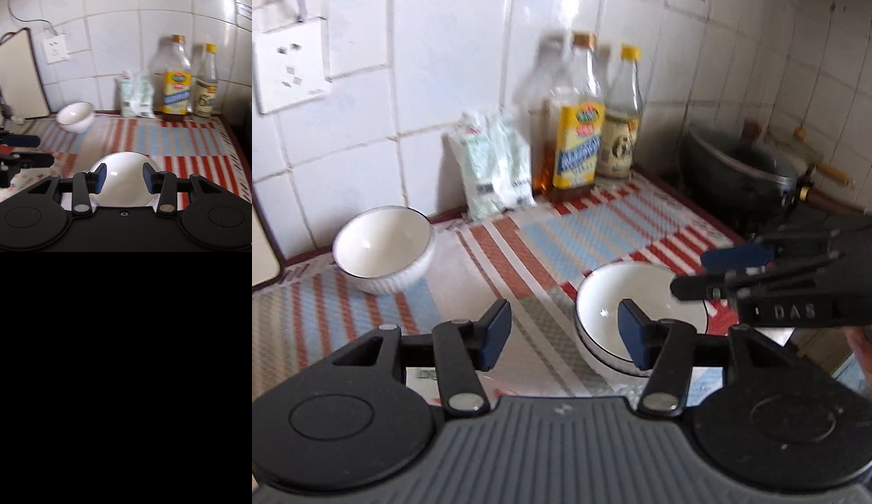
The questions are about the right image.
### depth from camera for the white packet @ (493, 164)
around 437 millimeters

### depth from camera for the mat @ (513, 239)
around 448 millimeters

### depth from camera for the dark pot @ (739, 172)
around 508 millimeters

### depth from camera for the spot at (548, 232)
around 465 millimeters

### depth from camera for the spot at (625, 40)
around 463 millimeters

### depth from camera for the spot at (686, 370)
around 72 millimeters

